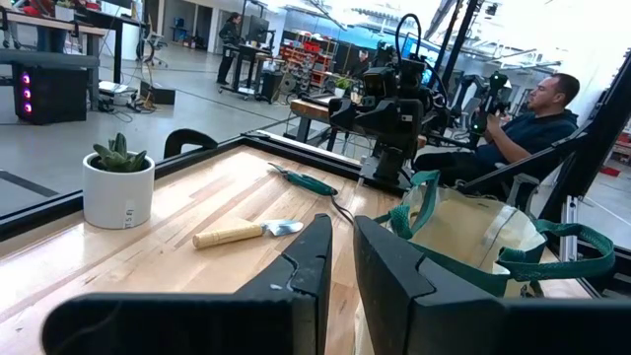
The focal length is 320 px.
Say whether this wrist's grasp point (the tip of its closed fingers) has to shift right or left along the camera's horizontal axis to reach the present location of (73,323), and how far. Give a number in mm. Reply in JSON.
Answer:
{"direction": "left", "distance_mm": 37}

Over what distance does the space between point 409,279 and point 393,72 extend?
559 mm

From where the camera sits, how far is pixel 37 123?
330.4cm

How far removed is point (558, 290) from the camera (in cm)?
49.5

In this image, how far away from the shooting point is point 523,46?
3.670 metres

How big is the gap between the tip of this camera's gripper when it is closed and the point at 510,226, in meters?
0.290

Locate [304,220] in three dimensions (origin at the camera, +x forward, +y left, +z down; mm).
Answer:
(526, 23, 66)

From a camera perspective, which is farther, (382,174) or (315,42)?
(315,42)

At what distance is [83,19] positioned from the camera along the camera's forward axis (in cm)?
342.9

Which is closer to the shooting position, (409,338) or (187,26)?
(409,338)

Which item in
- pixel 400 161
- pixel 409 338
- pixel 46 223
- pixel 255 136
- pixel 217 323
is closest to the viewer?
pixel 217 323

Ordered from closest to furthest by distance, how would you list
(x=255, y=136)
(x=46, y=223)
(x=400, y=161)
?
(x=46, y=223) < (x=400, y=161) < (x=255, y=136)

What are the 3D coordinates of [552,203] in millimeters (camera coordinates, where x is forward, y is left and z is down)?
(716, -531, 53)

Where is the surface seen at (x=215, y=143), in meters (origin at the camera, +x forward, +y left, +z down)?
(0.729, 0.234, -0.084)

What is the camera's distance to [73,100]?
3494 mm

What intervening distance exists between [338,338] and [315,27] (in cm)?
484.9

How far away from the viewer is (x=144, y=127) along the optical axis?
12.580ft

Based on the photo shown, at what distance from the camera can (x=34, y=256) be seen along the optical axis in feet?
1.044

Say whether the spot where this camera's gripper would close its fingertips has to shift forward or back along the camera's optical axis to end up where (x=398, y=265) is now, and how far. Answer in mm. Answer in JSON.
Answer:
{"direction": "back", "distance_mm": 39}

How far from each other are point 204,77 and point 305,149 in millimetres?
5161

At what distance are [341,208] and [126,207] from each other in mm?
355

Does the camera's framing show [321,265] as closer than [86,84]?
Yes

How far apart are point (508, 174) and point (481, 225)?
1.637ft

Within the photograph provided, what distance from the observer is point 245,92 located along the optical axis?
5.127 meters

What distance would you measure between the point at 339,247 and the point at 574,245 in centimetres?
50.2

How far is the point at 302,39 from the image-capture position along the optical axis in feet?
15.237

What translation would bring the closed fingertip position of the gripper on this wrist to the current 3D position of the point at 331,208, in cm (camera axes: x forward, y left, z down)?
(48.3, -1.5, 3.3)
